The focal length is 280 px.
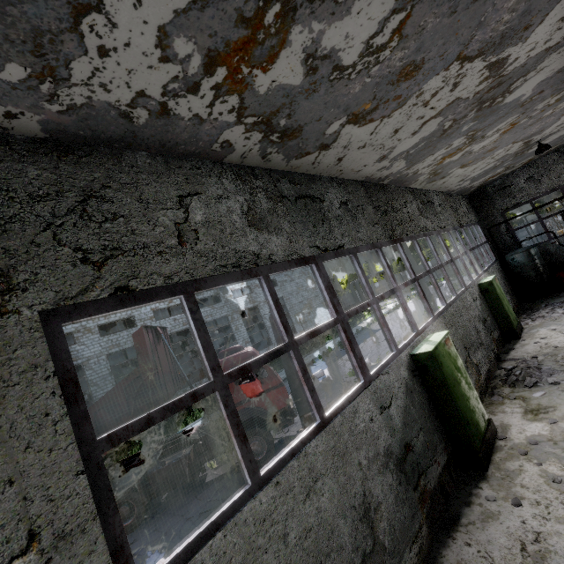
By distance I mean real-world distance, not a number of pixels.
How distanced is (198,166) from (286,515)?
4607mm

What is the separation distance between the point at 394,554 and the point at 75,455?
14.4ft

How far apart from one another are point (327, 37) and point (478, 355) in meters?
9.43

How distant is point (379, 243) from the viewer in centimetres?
721

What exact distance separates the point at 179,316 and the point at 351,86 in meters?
26.7

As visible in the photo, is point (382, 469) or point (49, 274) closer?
point (49, 274)

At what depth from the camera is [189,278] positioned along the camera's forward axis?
11.3 feet

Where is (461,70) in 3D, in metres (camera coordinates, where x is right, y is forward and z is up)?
(2.98, 4.68, 3.51)

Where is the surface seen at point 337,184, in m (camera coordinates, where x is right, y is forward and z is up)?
(1.35, 6.80, 2.35)

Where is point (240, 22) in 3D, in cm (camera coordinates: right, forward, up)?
(-39, 260, 239)

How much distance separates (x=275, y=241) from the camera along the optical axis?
15.3 ft

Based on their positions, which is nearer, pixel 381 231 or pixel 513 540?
pixel 513 540

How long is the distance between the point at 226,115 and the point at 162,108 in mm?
807

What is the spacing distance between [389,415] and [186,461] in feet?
23.4

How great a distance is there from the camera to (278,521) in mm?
3086

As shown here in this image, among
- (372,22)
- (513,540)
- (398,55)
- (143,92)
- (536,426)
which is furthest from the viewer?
(536,426)

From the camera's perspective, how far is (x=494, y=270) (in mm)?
14727

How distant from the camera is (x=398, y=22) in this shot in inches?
129

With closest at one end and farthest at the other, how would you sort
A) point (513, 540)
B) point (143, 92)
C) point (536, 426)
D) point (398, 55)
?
point (143, 92) → point (398, 55) → point (513, 540) → point (536, 426)

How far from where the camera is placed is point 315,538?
3.29 metres

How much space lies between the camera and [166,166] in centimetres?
379

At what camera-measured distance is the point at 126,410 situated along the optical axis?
9000mm

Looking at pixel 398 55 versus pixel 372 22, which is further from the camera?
pixel 398 55
